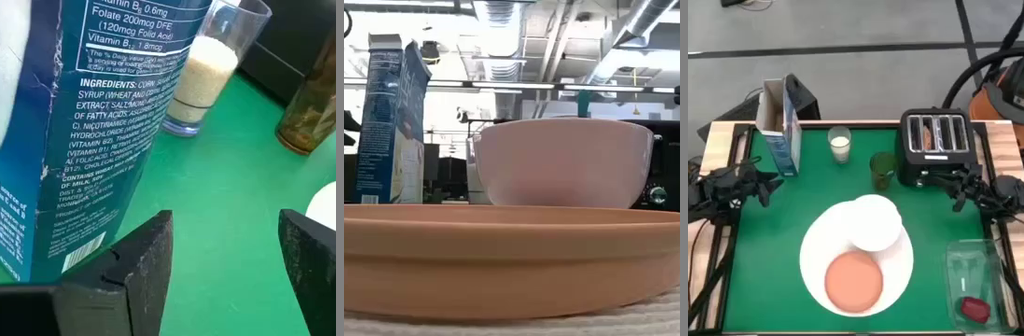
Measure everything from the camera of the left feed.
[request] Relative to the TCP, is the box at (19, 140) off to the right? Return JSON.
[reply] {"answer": false}
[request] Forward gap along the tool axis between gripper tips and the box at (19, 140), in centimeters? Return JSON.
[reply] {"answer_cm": 1.5}
